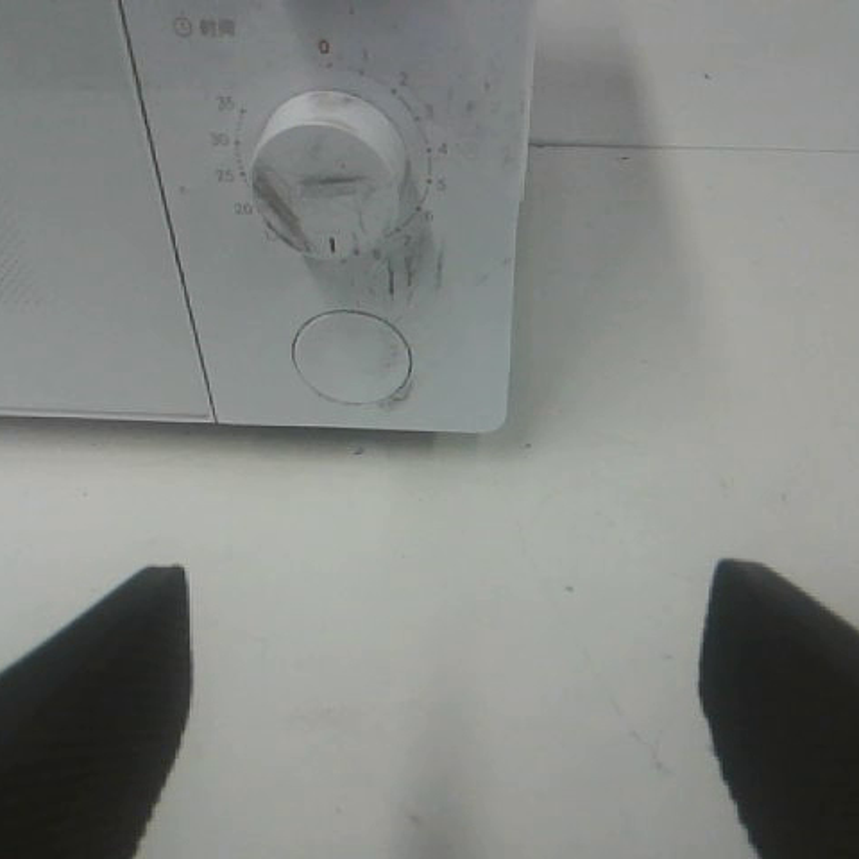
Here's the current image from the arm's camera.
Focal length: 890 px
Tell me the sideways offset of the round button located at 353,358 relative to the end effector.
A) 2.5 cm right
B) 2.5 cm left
B
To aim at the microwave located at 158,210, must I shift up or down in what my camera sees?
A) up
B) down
A
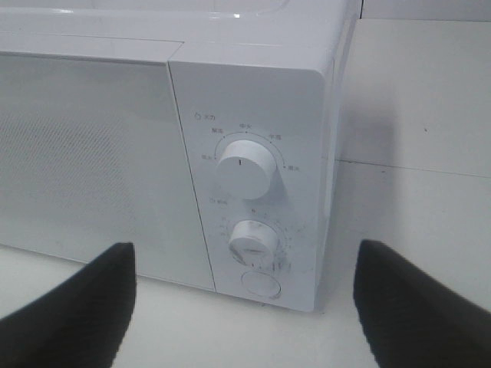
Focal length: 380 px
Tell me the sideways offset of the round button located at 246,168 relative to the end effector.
0.3 cm right
